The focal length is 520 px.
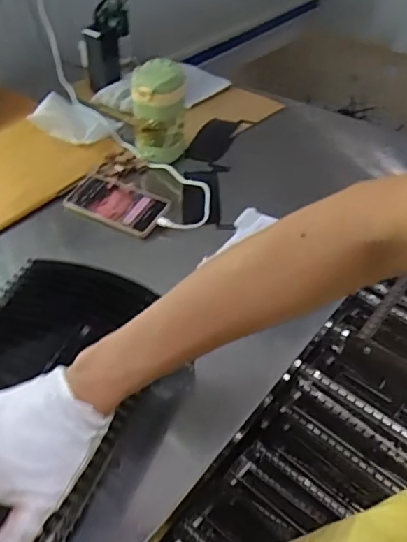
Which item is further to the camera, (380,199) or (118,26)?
(118,26)

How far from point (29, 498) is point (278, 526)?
0.589 m

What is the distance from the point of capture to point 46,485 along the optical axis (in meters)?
0.340

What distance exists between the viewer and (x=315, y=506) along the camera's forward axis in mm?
824

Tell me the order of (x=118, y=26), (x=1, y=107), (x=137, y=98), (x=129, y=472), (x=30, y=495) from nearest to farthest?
(x=30, y=495) → (x=129, y=472) → (x=137, y=98) → (x=1, y=107) → (x=118, y=26)

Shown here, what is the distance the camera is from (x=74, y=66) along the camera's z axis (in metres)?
1.211

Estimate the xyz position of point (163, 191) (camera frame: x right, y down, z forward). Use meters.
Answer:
(-0.071, -0.140, 0.916)

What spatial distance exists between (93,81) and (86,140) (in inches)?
10.78

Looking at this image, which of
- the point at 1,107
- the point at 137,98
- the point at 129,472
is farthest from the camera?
the point at 1,107

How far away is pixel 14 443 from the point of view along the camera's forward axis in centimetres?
34.5

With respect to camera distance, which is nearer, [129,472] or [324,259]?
[324,259]

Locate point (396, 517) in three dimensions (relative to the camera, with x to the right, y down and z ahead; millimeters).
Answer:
(136, 174, 366)

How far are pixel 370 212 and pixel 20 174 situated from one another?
70.9 cm

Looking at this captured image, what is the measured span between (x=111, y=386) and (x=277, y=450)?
0.566 meters

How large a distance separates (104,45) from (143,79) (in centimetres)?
26.1

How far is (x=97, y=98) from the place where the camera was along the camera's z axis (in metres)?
1.097

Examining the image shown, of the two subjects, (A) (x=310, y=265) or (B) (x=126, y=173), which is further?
(B) (x=126, y=173)

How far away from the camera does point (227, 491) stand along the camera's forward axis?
843 mm

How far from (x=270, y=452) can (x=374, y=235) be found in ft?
2.056

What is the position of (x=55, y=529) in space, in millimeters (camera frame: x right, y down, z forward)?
(-112, 196, 382)

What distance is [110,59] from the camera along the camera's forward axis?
1.070m

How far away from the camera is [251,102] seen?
1.116 meters

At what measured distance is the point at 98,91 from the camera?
1.109 meters
